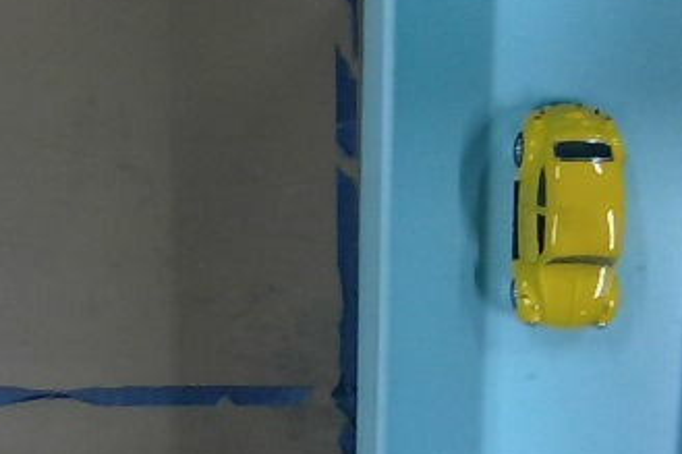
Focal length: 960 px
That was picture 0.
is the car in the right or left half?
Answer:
right
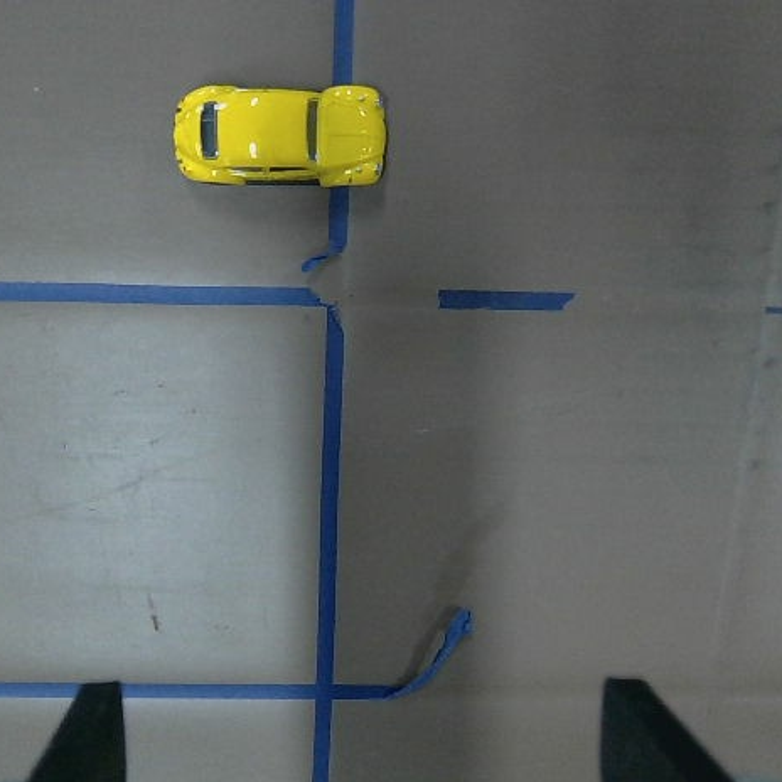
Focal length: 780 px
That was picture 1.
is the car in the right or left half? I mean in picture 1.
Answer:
left
